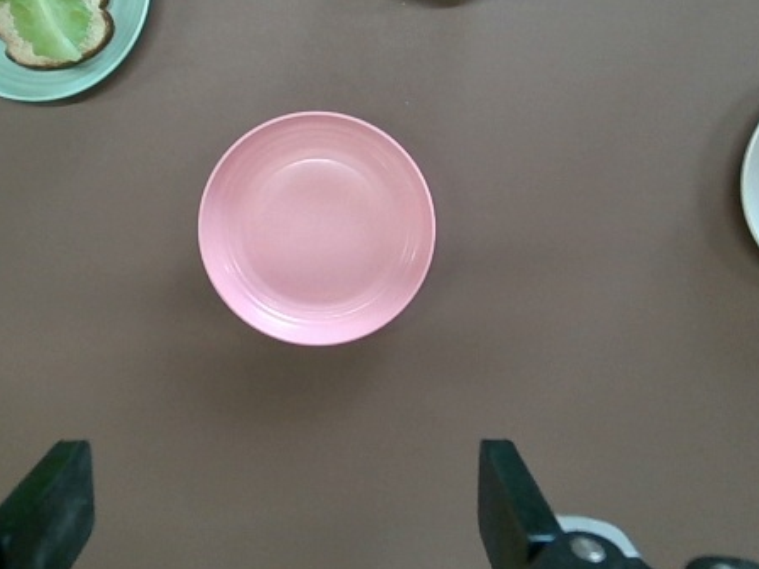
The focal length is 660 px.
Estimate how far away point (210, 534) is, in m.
0.606
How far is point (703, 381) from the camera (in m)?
0.582
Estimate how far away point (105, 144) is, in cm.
56.4
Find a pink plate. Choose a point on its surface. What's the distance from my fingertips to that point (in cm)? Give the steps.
Where the fingertips would meet: pixel (287, 455), depth ≈ 16.4 cm
Pink plate: pixel (317, 226), depth ≈ 57.0 cm
Ahead = object depth − fingertip depth = 57.0 − 16.4 = 40.6 cm
Right of the fingertips ≈ 0.1 cm
Down from the fingertips ≈ -4.6 cm
Distance = √(ahead² + right² + down²) = √(40.6² + 0.1² + (-4.6)²) = 40.9 cm
